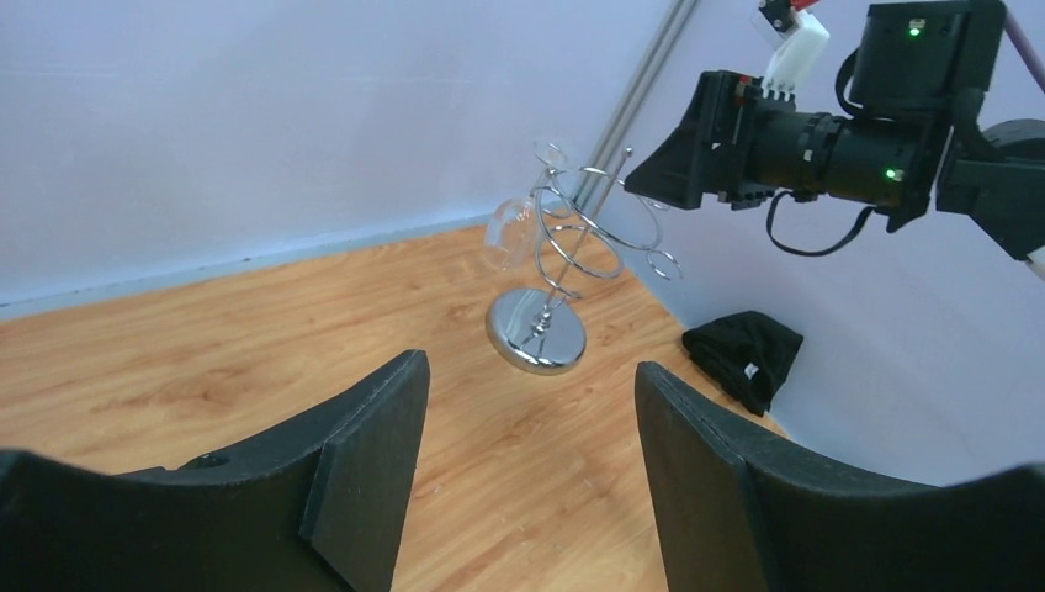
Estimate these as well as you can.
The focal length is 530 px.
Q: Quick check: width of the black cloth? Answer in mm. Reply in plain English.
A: 158 millimeters wide.
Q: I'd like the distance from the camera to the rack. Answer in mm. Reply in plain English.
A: Around 739 millimeters.
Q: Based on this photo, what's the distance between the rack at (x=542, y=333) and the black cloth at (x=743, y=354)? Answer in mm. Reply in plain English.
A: The distance is about 316 millimeters.
